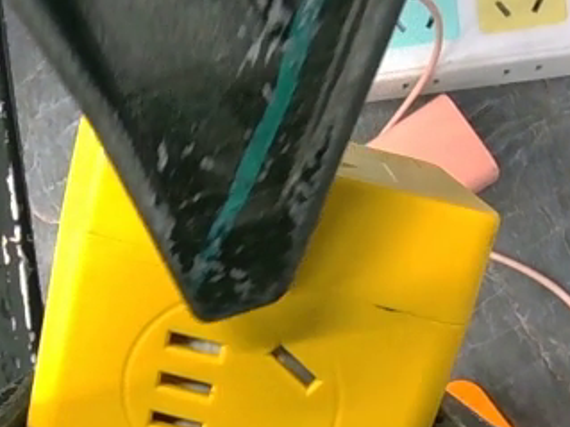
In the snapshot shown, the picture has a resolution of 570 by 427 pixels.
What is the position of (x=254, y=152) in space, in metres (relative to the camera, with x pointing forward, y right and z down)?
(0.084, -0.003, -0.006)

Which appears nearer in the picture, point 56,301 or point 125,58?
point 125,58

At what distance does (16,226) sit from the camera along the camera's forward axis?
38.6 cm

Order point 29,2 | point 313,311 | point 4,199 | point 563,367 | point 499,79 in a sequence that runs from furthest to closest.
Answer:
point 4,199
point 499,79
point 563,367
point 313,311
point 29,2

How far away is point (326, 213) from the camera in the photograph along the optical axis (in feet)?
0.343

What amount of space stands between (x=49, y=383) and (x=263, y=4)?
62 millimetres

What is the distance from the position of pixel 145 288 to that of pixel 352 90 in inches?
1.61

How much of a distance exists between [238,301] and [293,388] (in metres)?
0.021

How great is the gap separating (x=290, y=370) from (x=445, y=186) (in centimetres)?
3.7

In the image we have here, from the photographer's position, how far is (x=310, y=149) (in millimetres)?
84

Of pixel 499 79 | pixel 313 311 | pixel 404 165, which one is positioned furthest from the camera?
pixel 499 79

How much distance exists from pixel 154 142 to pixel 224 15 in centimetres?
1.5

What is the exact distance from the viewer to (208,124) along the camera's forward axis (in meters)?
0.083

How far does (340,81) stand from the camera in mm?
82

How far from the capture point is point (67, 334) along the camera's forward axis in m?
0.105

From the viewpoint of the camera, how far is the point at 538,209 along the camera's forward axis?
34.3 centimetres

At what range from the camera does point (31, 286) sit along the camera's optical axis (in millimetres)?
379

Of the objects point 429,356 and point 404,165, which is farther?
point 404,165

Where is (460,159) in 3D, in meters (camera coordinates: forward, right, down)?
(0.326, 0.071, -0.021)

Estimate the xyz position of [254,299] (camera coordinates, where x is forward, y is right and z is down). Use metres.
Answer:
(0.093, -0.004, 0.010)

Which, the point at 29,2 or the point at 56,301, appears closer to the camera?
the point at 29,2

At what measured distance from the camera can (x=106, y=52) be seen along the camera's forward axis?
7.9 cm
